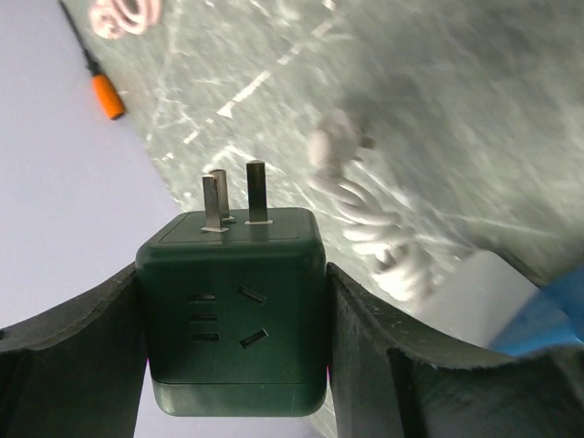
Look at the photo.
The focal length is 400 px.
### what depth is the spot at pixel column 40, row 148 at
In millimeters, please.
517 mm

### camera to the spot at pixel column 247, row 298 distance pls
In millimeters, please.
109 mm

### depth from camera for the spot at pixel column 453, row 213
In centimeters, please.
23.0 cm

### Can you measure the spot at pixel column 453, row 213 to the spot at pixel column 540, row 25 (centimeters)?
10.2 cm

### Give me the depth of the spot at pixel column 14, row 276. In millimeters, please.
489 mm

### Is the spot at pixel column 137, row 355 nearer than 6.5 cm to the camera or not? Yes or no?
no

